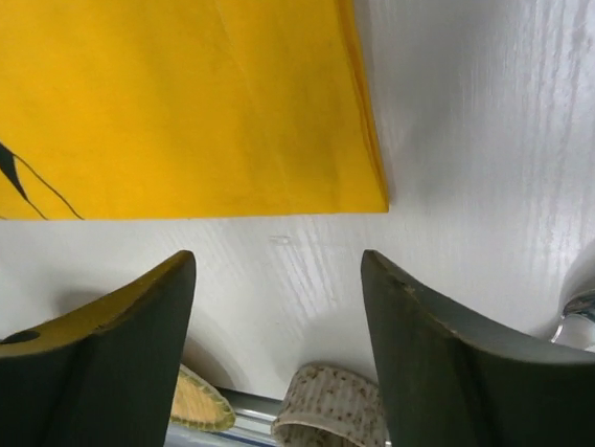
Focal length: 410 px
I need the approach-axis distance from the fingertips to the woven plate @ (x=200, y=407). Give it in cm. Just the number. 0.9
What is the separation between the fingertips and the speckled cup @ (x=333, y=409) in cm? Just the number. 13.3
Please say whether the woven plate @ (x=200, y=407) lies to the right of the robot's hand. Write 1 for yes and 0 for no. 0
